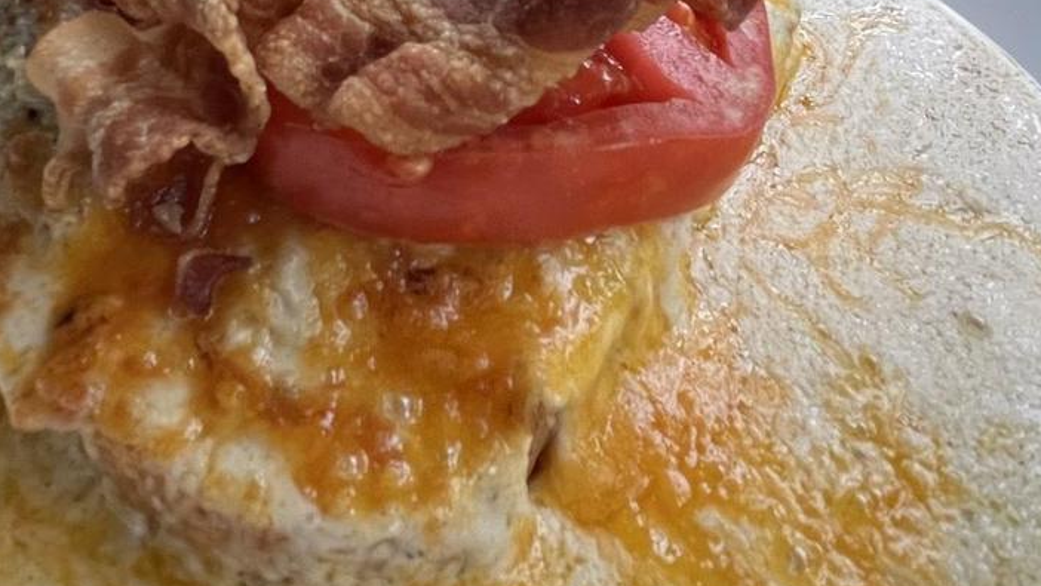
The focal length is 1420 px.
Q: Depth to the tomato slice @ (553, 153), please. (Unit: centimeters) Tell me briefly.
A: It's about 20.4 centimetres away.
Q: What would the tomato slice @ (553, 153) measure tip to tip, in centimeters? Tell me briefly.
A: around 7.3 centimetres
